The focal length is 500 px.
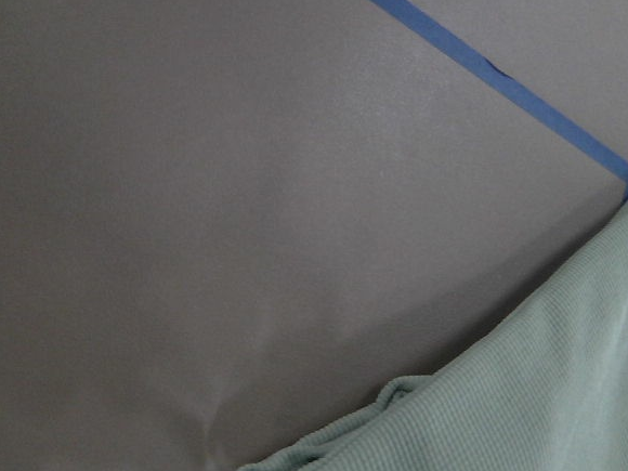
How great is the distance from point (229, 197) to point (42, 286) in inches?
2.50

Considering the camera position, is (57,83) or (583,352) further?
(583,352)

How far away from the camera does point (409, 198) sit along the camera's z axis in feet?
0.66

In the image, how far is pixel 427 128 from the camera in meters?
0.20

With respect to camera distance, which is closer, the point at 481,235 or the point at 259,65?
the point at 259,65

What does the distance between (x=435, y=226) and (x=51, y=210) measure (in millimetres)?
139

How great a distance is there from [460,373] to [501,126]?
109 millimetres

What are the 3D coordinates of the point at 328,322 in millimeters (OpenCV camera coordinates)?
(5, 32, 184)

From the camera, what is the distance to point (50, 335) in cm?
14.9

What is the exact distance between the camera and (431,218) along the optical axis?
0.20 m

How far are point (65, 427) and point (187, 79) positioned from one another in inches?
4.58

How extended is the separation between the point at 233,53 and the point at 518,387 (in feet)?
0.52

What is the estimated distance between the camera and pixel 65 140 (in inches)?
6.07

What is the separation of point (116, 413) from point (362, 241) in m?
0.10

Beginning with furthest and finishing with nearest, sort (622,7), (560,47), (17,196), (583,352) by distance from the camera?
1. (622,7)
2. (560,47)
3. (583,352)
4. (17,196)

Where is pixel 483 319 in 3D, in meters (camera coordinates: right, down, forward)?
(0.071, 0.035, 0.211)

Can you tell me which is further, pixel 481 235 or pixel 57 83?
pixel 481 235

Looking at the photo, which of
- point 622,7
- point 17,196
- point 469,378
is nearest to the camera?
point 17,196

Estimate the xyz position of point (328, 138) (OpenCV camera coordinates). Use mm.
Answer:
(5, -36, 188)

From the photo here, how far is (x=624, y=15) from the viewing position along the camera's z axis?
25.6 cm

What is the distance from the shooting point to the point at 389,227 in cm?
19.7

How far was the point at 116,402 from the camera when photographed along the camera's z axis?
0.15 meters

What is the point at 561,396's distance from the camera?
194 mm
